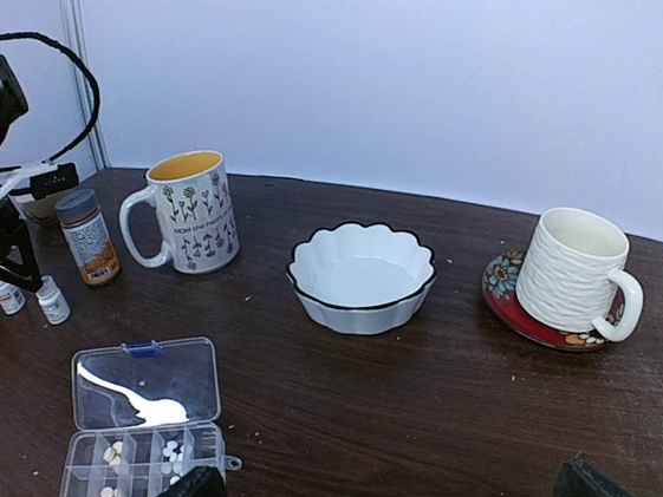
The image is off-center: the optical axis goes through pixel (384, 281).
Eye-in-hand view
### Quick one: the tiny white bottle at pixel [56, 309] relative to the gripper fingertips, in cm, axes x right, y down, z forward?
(-36.0, -2.2, 24.4)

